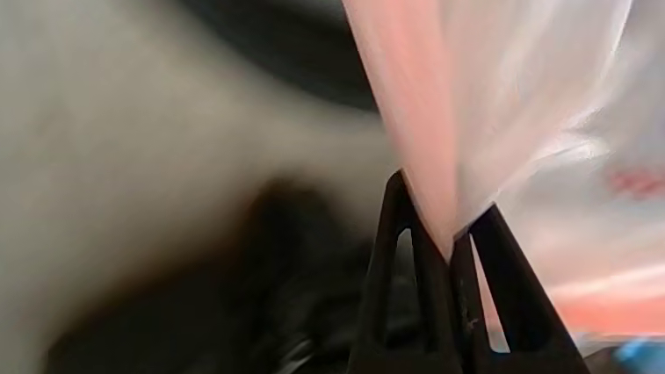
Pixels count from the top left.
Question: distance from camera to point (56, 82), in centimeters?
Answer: Close to 46.2 cm.

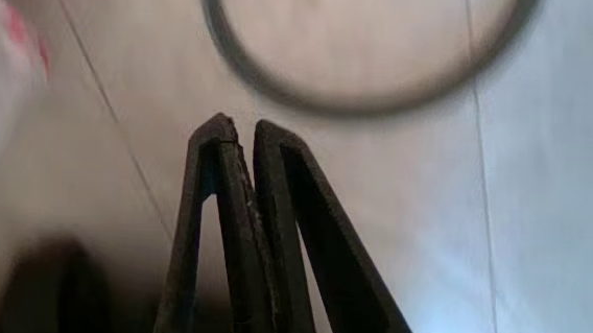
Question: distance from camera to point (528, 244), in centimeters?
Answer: Close to 70.6 cm.

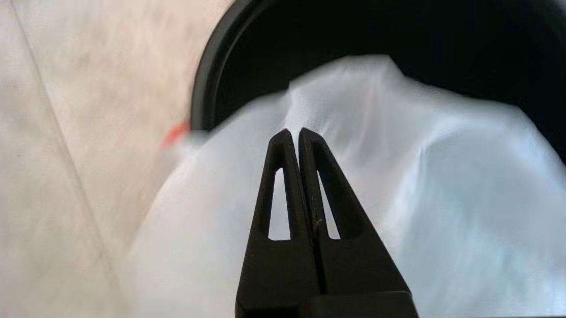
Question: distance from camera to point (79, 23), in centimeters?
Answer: Close to 47.9 cm.

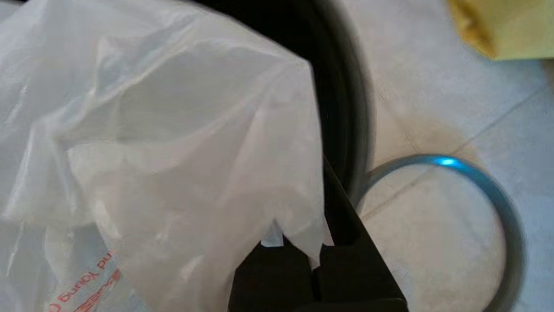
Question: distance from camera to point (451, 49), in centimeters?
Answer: Close to 52.0 cm.

